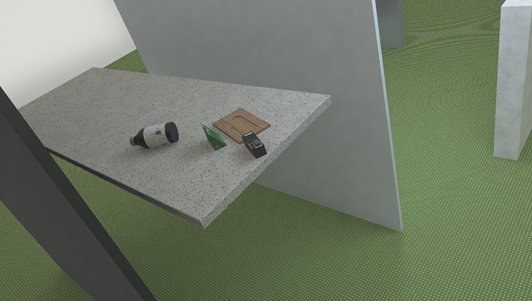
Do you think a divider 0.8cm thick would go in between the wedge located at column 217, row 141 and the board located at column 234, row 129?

yep

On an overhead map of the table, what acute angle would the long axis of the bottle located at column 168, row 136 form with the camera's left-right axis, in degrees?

approximately 2°

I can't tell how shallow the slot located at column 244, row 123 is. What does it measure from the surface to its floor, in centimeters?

approximately 0.3cm

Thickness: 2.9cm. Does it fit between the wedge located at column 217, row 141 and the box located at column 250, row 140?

yep

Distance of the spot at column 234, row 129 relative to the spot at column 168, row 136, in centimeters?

approximately 19.8cm

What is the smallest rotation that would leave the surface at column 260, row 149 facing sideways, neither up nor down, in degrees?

approximately 1°

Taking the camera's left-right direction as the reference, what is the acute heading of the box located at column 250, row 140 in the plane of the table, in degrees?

approximately 66°

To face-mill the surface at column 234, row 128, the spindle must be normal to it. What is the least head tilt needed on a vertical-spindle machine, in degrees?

approximately 0°

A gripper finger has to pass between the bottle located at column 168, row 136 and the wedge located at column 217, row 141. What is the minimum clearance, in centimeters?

approximately 10.4cm

